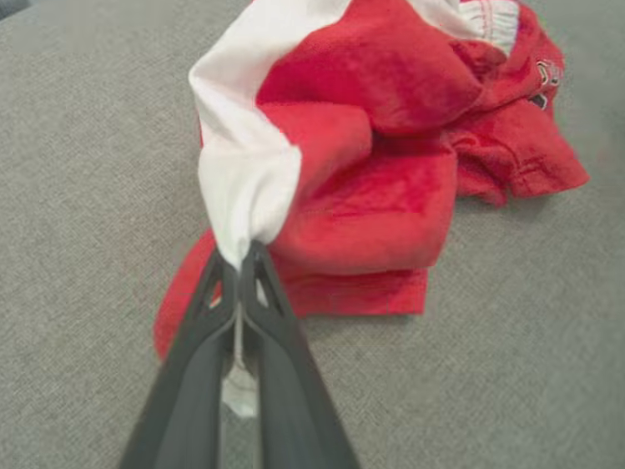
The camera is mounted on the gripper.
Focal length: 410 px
Distance from camera to pixel [391, 97]: does it exceed 10cm? (yes/no) yes
Measure the straight-line distance from pixel [128, 50] to pixel [13, 453]. Report lengths in cm. Digits only. 24.1
From this vantage point, how far off is pixel [511, 30] (cm)? Digits only. 18.8
